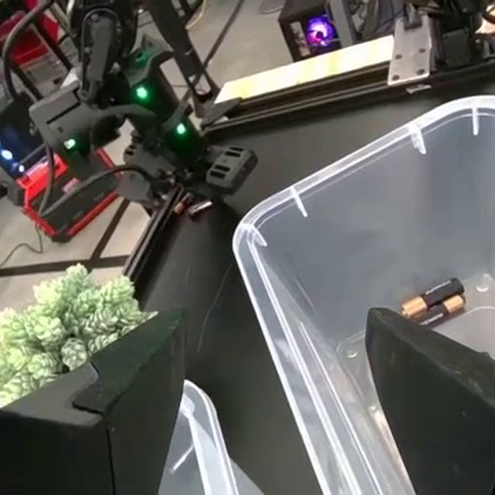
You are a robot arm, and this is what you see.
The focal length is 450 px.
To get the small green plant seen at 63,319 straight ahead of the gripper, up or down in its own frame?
down

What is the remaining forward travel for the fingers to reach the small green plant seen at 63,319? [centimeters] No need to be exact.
22

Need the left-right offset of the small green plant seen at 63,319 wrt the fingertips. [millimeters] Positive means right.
-150

